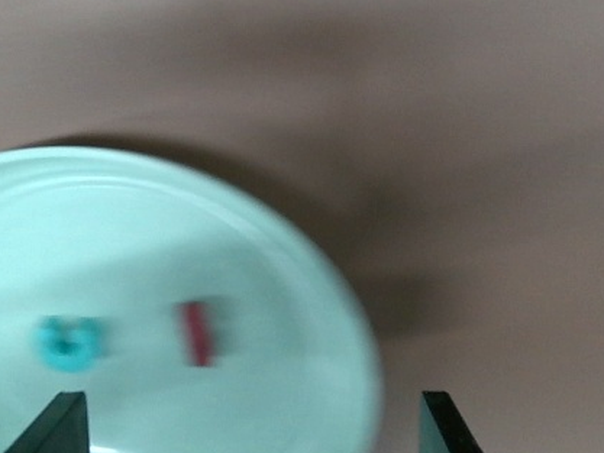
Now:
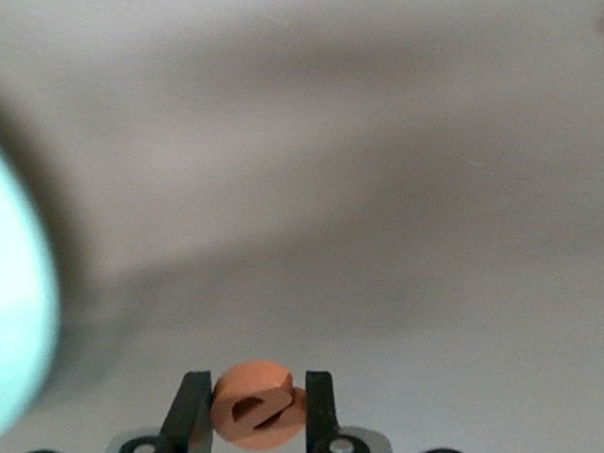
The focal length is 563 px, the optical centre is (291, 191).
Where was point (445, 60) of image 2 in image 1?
out of view
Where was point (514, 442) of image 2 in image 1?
out of view
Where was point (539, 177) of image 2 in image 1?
out of view
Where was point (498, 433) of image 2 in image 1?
out of view
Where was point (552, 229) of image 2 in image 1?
out of view
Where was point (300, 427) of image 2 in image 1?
on the gripper
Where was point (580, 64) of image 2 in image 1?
out of view
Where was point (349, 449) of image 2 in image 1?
on the gripper
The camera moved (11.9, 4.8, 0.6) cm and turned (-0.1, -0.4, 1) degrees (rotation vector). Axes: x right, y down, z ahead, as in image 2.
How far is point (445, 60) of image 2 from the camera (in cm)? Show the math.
Same point in image 1: out of view, so can't triangulate
Depth ≈ 20.0 cm
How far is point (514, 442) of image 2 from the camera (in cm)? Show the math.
Same point in image 1: out of view, so can't triangulate
Depth ≈ 26.6 cm
